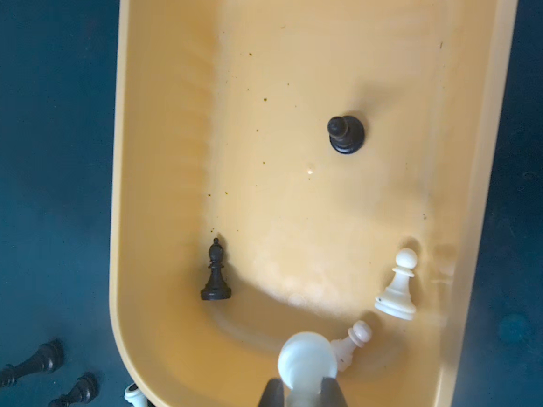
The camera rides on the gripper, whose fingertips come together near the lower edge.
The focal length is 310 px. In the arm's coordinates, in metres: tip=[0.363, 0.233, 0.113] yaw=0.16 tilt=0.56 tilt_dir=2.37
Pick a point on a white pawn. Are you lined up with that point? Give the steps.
White pawn: pixel (395, 303)
Spot straight below the gripper: (349, 310)
Gap right in the picture ≈ 0.026 m
Gap up in the picture ≈ 0.011 m
Picture right, in the arm's axes = (cos(yaw), sin(yaw)) = (cos(0.16), sin(0.16)) = (0.987, 0.159)
Picture up, in the arm's axes = (-sin(yaw), cos(yaw)) = (-0.159, 0.987)
Move = gap right × picture right + gap up × picture up = 0.026 × (0.987, 0.159) + 0.011 × (-0.159, 0.987) = (0.024, 0.015) m
Target = tip + move = (0.363, 0.233) + (0.024, 0.015) = (0.387, 0.248) m
Length of the move = √(0.024² + 0.015²) = 0.028 m
Lined up (within 0.02 m)? 0.028 ≥ 0.02, so no
